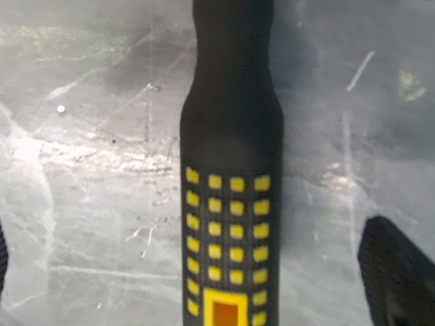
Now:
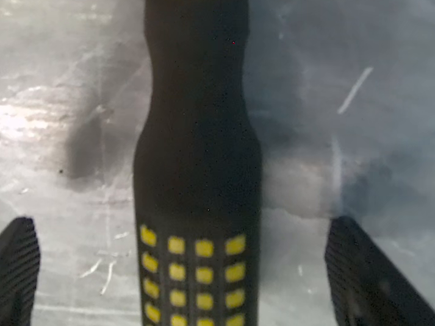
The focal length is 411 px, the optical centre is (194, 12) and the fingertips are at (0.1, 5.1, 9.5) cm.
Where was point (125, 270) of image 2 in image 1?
[164, 234]
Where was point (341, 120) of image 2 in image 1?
[350, 97]
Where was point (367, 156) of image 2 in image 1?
[372, 129]
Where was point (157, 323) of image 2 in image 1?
[197, 253]
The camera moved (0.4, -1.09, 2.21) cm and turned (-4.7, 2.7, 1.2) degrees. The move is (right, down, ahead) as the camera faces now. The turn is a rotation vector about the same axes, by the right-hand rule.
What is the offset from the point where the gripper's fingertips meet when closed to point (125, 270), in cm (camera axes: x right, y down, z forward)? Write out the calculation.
In image 1: (164, 234)
Lens distortion: small
Without the rotation = (164, 234) rotated by (4.7, -2.7, -1.2) degrees = (150, 194)
Parallax in y = 194 − 270 = -76 px
Pixels from centre = 194 − 12 = 182 px
Depth = (focal length × move down − pixels from centre × move ahead) / parallax = (411 × (-1.09) − 182 × 2.21) / (-76) = (-447.99 − 402.22) / (-76) = -850.21 / (-76) = 11.2 cm
Right of the camera ≈ -1.9 cm
Down from the camera ≈ 6.6 cm
From the fingertips = (right, down, depth) − fingertips = (-1.9, 6.6, 11.2) − (0.1, 5.1, 9.5) = (-2.0, 1.5, 1.7) cm
Would the fingertips close on that exact spot? no
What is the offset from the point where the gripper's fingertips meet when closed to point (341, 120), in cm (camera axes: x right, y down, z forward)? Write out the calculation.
In image 1: (350, 97)
Lens distortion: small
Without the rotation = (350, 97) rotated by (4.7, -2.7, -1.2) degrees = (328, 58)
Parallax in y = 58 − 120 = -62 px
Pixels from centre = 58 − 12 = 46 px
Depth = (focal length × move down − pixels from centre × move ahead) / parallax = (411 × (-1.09) − 46 × 2.21) / (-62) = (-447.99 − 101.66) / (-62) = -549.65 / (-62) = 8.9 cm
Right of the camera = (x − centre x) × depth / focal length = (341 − 194) × 8.9 / 411 = 3.2 cm
Down from the camera = (y − centre y) × depth / focal length = (120 − 12) × 8.9 / 411 = 2.3 cm
From the fingertips = (right, down, depth) − fingertips = (3.2, 2.3, 8.9) − (0.1, 5.1, 9.5) = (3.1, -2.8, -0.6) cm
Would the fingertips close on that exact spot? no
